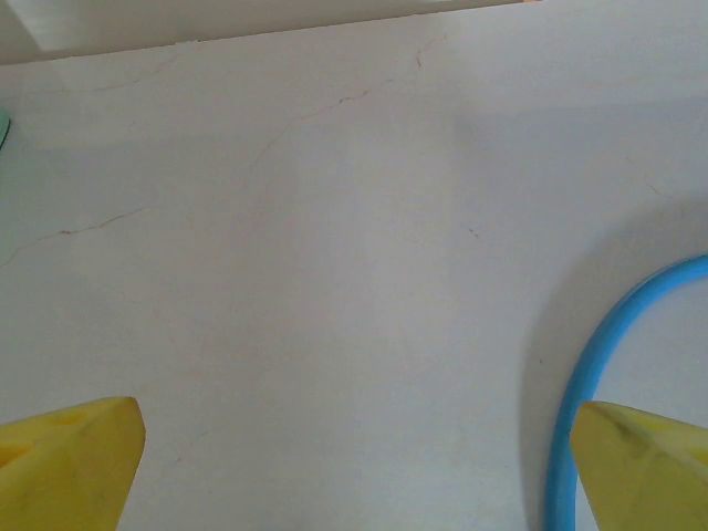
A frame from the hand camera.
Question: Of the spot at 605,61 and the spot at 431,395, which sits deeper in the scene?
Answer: The spot at 605,61.

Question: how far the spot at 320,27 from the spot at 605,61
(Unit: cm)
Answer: About 24cm.

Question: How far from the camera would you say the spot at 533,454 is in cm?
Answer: Depth: 14cm.

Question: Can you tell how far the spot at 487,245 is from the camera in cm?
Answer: Somewhere near 20cm.

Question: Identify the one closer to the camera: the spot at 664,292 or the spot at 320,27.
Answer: Closer: the spot at 664,292

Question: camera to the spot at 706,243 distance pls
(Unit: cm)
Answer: The spot at 706,243 sits about 18cm away.

